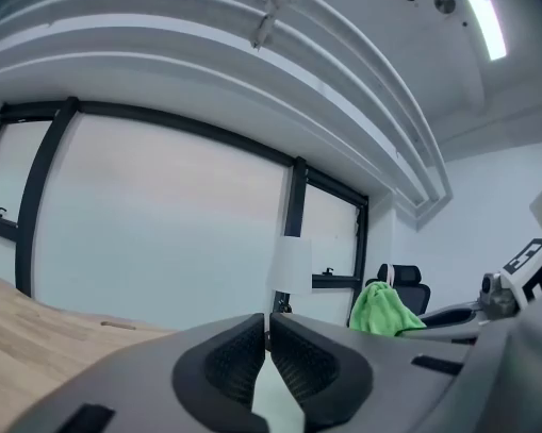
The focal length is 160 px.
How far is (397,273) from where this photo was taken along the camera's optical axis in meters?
1.031

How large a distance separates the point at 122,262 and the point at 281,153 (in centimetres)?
117.3

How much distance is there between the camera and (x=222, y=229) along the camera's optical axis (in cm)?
90.2

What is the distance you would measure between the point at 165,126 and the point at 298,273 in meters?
1.076

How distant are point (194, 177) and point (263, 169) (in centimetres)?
45.2

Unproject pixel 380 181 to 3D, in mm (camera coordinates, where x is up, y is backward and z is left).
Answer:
(311, -1205, -911)

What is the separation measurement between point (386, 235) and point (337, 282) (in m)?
0.612

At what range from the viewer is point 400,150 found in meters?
1.037

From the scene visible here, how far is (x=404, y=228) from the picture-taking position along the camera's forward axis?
145.8 cm

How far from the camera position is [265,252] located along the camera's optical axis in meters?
1.008

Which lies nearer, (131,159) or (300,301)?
(131,159)

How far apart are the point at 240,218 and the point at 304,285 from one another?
627mm

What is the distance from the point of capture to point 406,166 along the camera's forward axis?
4.051ft

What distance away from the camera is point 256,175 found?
105.3 centimetres

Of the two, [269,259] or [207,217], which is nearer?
[207,217]

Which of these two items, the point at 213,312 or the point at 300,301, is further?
the point at 300,301

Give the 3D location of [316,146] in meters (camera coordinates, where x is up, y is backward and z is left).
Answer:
(0.452, -0.984, -0.291)

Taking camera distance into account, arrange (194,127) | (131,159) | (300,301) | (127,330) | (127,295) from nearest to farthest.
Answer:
(127,330) < (127,295) < (131,159) < (194,127) < (300,301)

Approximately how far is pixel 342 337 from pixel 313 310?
4.011 feet

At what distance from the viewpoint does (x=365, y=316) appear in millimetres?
148

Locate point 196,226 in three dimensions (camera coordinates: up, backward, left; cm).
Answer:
(-4.7, -83.7, 41.2)

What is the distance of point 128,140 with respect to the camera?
704mm

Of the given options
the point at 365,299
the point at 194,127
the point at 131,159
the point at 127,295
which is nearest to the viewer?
the point at 365,299
